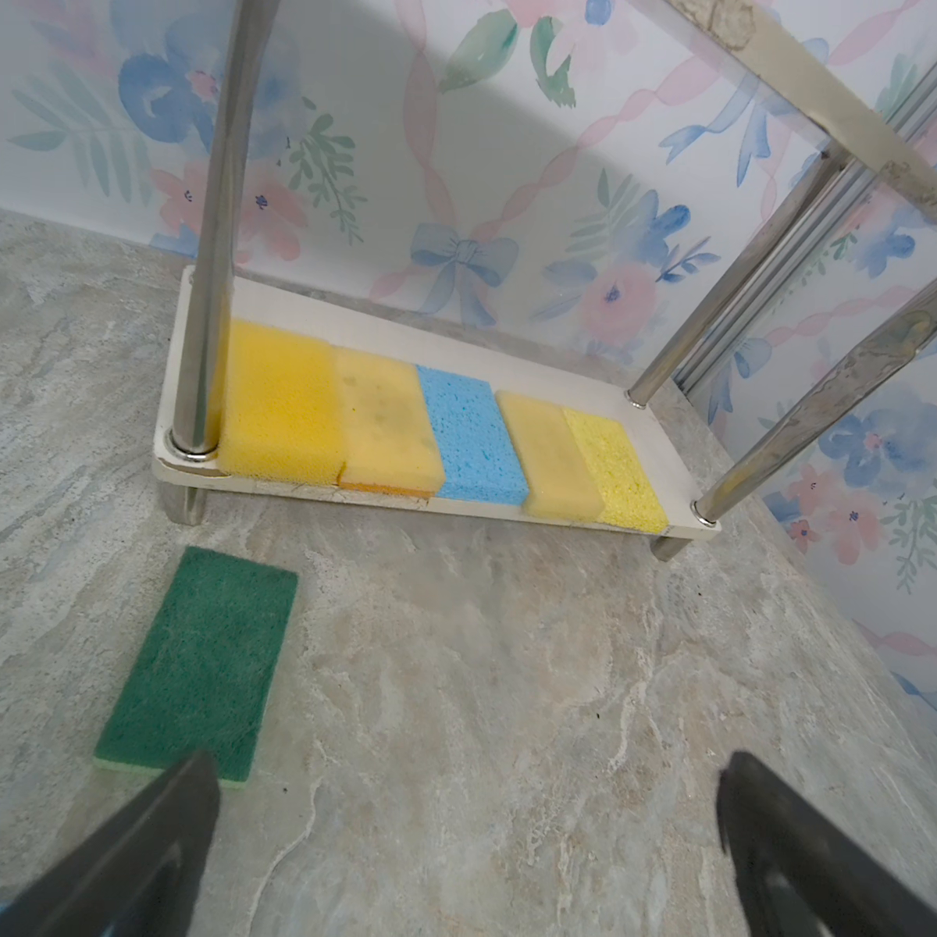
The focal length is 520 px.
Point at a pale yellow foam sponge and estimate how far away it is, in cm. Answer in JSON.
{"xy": [564, 493], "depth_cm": 41.0}
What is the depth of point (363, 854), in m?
0.278
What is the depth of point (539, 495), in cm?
39.8
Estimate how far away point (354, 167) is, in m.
0.549
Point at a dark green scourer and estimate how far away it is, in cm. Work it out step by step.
Pixel: (194, 691)
Opposite edges: (139, 654), (269, 687)
Apparent span = sqrt((269 - 139)**2 + (687 - 654)**2) = 134 px
Real span ~ 6.8 cm
Distance from the camera = focal length * real span / apparent span = 520 * 6.8 / 134 = 26.4 cm
